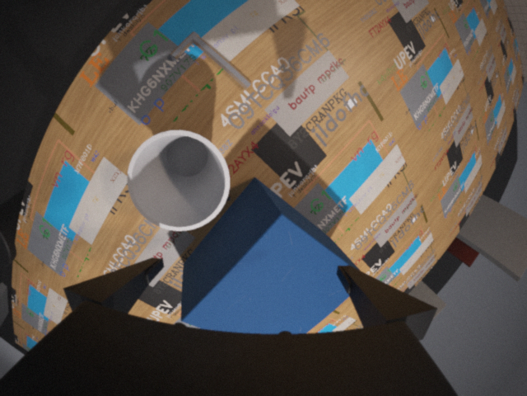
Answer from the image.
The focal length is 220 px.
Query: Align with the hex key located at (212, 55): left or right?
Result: Left.
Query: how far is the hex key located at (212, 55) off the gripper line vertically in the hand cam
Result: Up 16.6 cm.
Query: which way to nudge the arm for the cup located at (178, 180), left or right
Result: Left.
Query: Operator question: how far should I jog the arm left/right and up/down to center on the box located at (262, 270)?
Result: Right 0.7 cm and down 2.5 cm.
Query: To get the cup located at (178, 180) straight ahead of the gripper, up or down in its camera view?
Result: Up.
